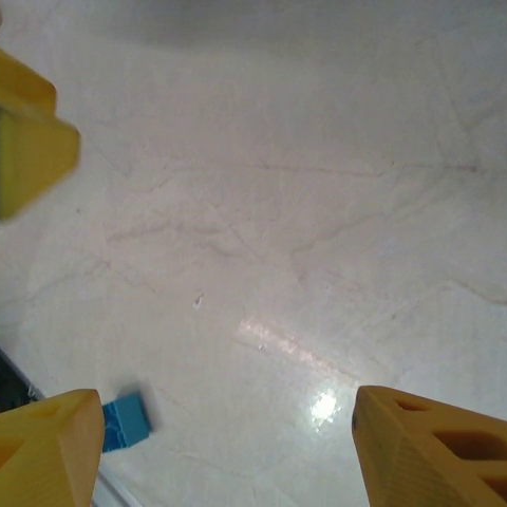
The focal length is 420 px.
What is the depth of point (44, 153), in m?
0.130
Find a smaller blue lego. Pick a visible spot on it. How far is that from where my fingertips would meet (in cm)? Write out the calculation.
Where the fingertips would meet: at (226, 411), depth ~ 9.3 cm
Smaller blue lego: at (127, 427), depth ~ 27.6 cm
Ahead = object depth - fingertip depth = 27.6 - 9.3 = 18.3 cm
Right of the fingertips ~ -6.3 cm
Down from the fingertips ~ 8.0 cm
Distance = sqrt(ahead**2 + right**2 + down**2) = sqrt(18.3**2 + (-6.3)**2 + 8.0**2) = 20.9 cm
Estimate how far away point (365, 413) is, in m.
0.086
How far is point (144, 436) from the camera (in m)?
0.281
